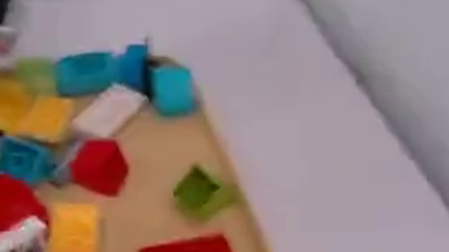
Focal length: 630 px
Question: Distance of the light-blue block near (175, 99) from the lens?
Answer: I'd say 53.9 cm.

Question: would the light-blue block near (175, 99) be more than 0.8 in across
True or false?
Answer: True.

